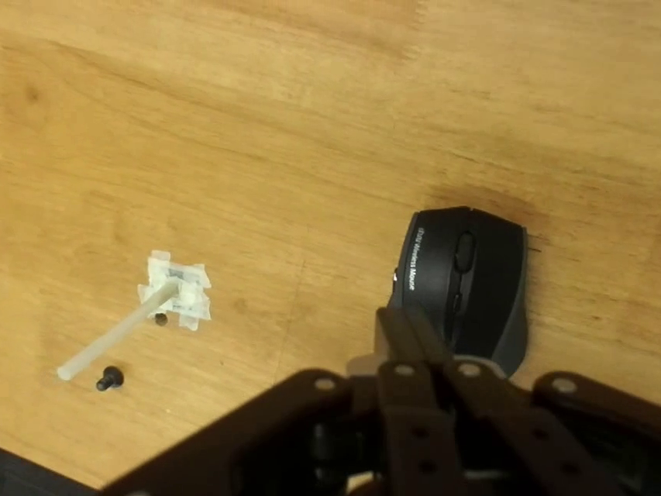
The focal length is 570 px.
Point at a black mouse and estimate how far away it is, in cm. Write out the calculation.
Position in the image: (460, 272)
Opposite edges: (399, 261), (524, 303)
Size in the image = √((524 − 399)² + (303 − 261)²) = 132 px
Real size ≈ 6.2 cm
Depth = focal length × real size / size in the image = 570 × 6.2 / 132 = 26.8 cm
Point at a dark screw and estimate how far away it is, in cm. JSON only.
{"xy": [112, 378], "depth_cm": 38.0}
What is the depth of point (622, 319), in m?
0.278
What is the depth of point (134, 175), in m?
0.337
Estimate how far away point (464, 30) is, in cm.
26.2
